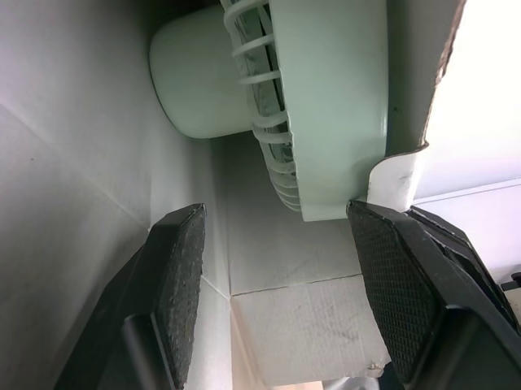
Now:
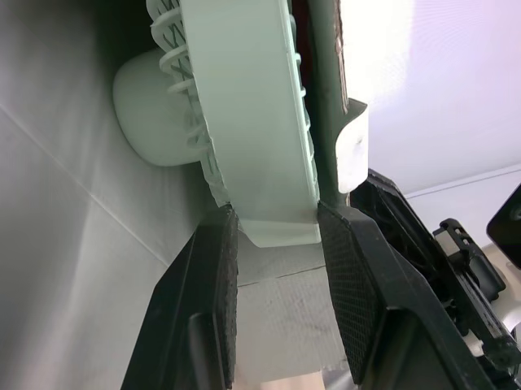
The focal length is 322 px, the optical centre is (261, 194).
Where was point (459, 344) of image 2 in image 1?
on the gripper
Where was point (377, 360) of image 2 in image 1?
on the gripper
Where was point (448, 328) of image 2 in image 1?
on the gripper
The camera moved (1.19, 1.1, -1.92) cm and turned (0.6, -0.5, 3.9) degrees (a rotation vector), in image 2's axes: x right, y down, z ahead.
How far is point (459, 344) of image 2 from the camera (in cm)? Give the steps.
In image 1: it moves with the camera, so can't triangulate
Estimated depth ≈ 5.4 cm
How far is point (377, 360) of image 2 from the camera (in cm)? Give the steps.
In image 1: it moves with the camera, so can't triangulate
Estimated depth ≈ 6.4 cm
